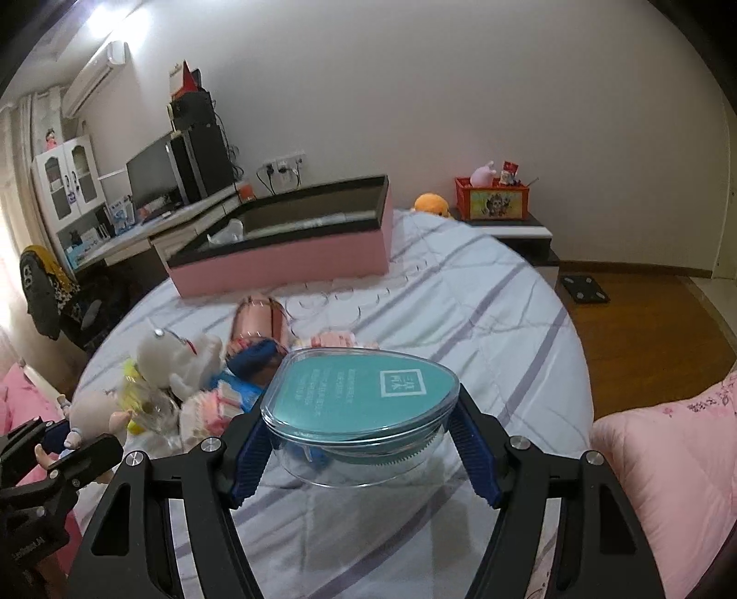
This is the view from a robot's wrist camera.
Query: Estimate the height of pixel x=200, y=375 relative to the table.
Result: 2.3 cm
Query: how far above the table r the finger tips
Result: 2.9 cm
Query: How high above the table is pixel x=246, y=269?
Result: 2.3 cm
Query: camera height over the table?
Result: 13.5 cm
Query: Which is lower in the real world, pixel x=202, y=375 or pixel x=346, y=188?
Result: pixel x=202, y=375
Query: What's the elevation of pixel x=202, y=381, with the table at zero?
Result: 1.9 cm
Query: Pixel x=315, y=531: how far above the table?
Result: 0.0 cm
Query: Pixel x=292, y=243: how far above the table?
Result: 4.3 cm
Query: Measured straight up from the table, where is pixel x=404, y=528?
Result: 0.0 cm
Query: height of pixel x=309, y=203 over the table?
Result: 2.9 cm
